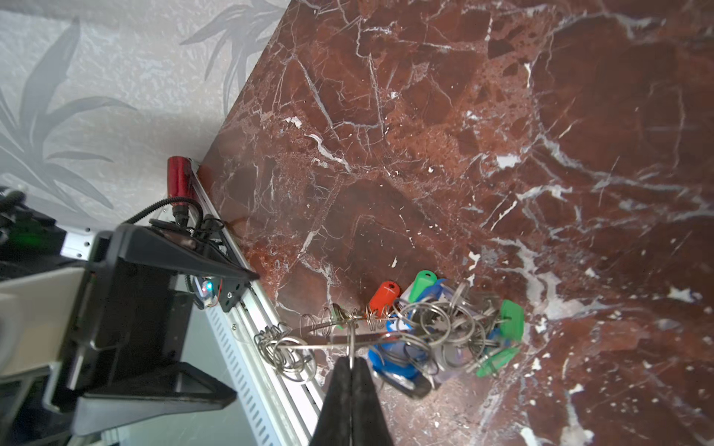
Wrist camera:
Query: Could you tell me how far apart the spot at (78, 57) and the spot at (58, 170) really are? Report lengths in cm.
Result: ~22 cm
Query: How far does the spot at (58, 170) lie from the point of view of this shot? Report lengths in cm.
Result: ~52 cm
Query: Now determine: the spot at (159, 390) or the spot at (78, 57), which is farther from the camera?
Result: the spot at (78, 57)
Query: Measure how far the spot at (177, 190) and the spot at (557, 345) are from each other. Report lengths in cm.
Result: ~69 cm
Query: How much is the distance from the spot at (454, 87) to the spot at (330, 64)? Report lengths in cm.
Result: ~23 cm
